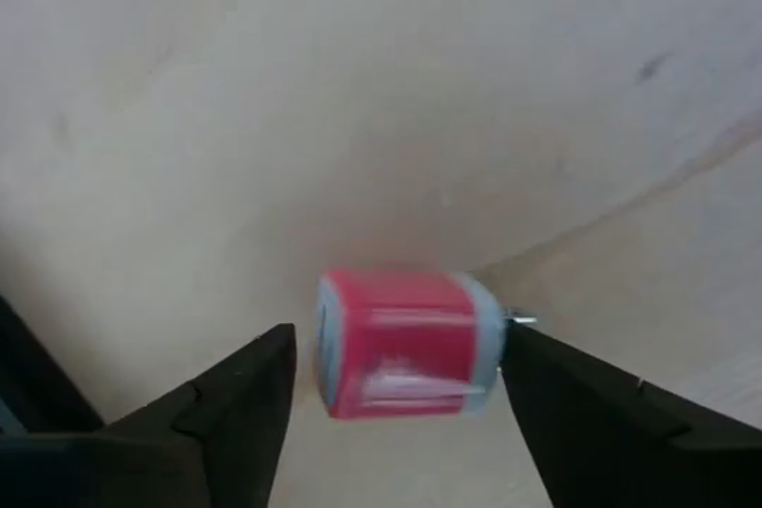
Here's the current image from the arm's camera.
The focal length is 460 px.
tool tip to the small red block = 1.7 cm.
